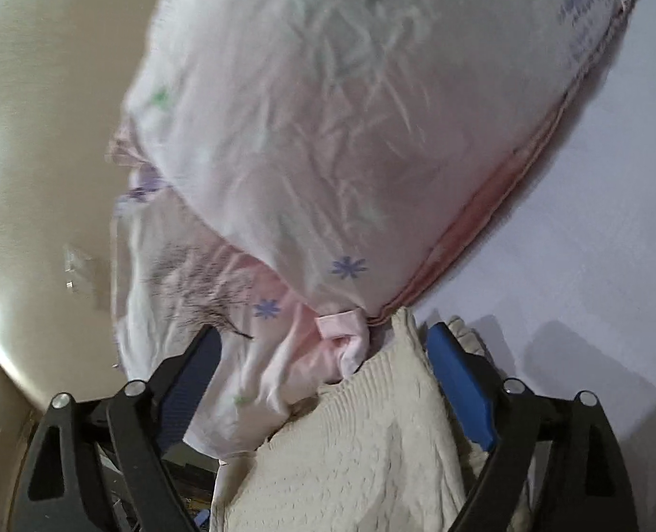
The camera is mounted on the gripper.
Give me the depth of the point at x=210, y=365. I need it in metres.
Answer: 0.101 metres.
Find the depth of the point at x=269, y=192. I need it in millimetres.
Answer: 200 millimetres.
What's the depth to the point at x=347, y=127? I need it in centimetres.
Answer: 16.1 centimetres.
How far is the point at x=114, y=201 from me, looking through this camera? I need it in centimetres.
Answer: 39.5 centimetres.
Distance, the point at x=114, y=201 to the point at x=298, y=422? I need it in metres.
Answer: 0.451 metres.
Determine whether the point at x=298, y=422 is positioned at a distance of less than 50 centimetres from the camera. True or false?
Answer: True.
